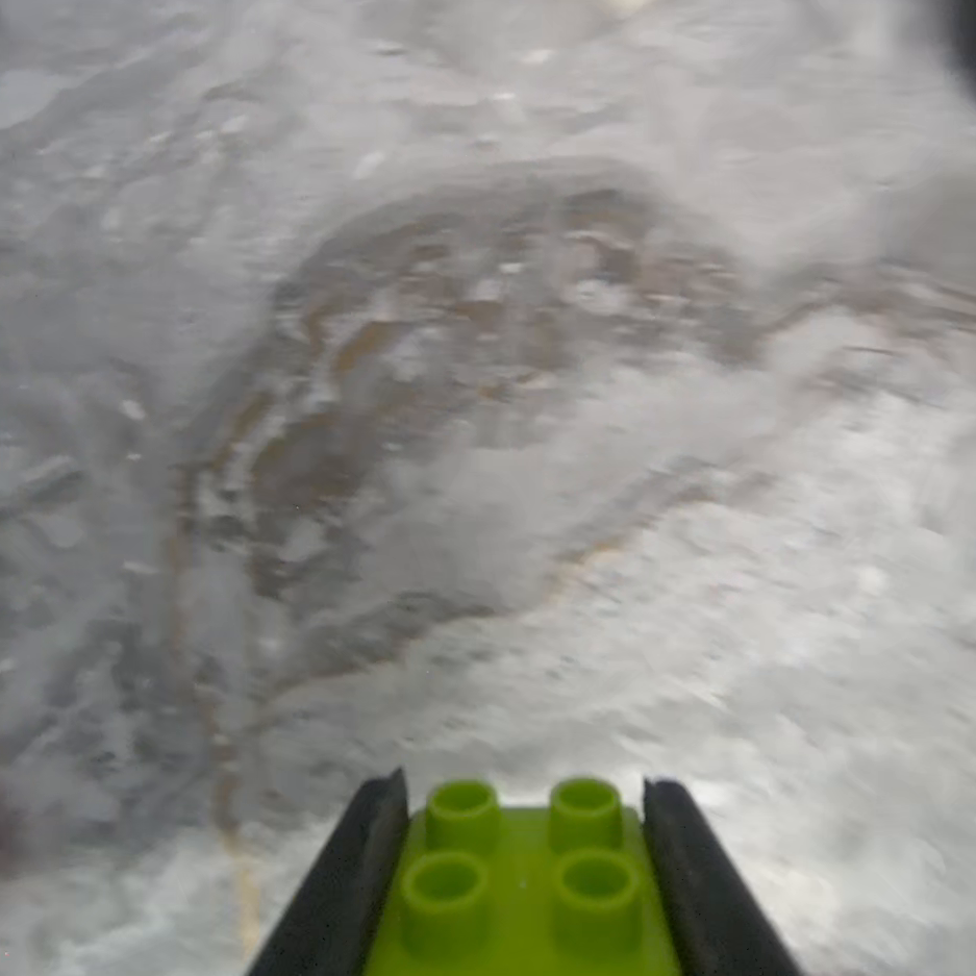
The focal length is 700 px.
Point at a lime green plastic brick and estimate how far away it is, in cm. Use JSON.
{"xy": [525, 972], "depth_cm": 6.7}
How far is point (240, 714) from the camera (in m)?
0.124
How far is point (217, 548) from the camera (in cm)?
12.5
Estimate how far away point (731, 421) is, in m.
0.146
